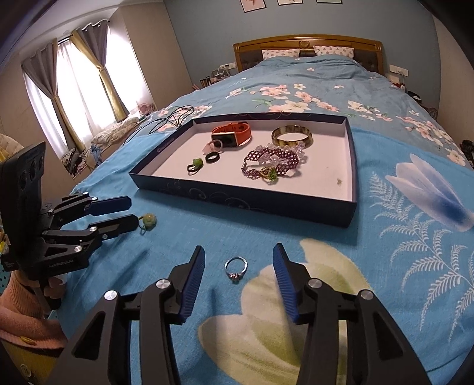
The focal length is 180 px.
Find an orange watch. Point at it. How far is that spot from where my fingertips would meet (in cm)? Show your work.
Where the fingertips would meet: pixel (239, 255), depth ≈ 12.9 cm
Orange watch: pixel (233, 134), depth ≈ 25.6 cm
Forward = object depth - fingertip depth = 25.6 - 12.9 = 12.7 cm
Right of the fingertips ≈ -0.9 cm
Down from the fingertips ≈ -14.1 cm
Total distance = √(forward² + right² + down²) = √(12.7² + (-0.9)² + (-14.1)²) = 19.0 cm
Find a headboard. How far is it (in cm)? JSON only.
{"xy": [252, 58], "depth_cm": 169.3}
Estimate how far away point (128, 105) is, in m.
1.979
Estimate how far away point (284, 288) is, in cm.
8.9
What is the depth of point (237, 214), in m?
0.180
